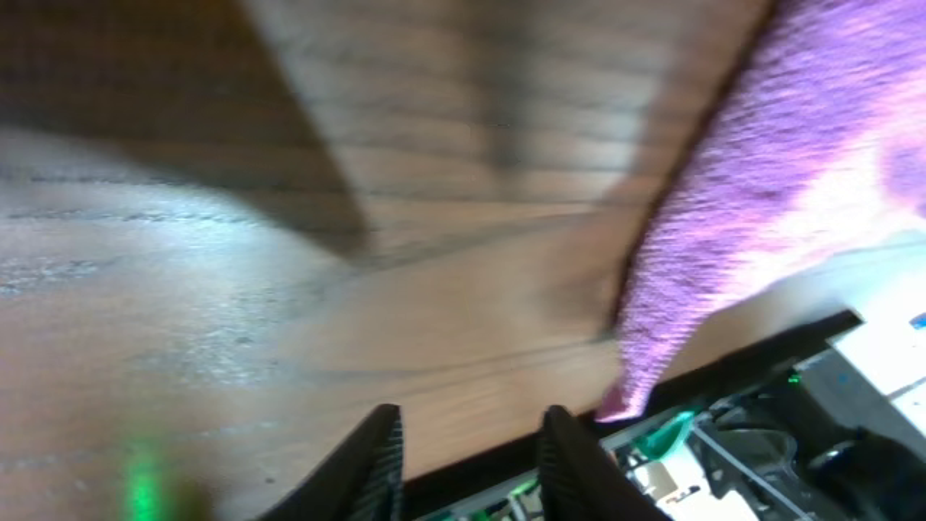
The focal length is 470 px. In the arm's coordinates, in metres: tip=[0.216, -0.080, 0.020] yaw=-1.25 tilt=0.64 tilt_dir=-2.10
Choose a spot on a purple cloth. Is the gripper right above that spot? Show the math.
Purple cloth: pixel (802, 185)
Spot straight below the gripper: (397, 292)
Offset right in the image ≈ 0.099 m
Offset up in the image ≈ 0.016 m
Image right, in the arm's axes = (cos(yaw), sin(yaw)) = (cos(-1.25), sin(-1.25)) = (0.315, -0.949)
Image up, in the arm's axes = (-sin(yaw), cos(yaw)) = (0.949, 0.315)
Move = offset right × image right + offset up × image up = 0.099 × (0.315, -0.949) + 0.016 × (0.949, 0.315) = (0.046, -0.089) m
Target = tip + move = (0.216, -0.080) + (0.046, -0.089) = (0.262, -0.169) m
Distance to move = √(0.046² + (-0.089)²) = 0.100 m
Lined up (within 0.02 m)? 0.100 ≥ 0.02, so no
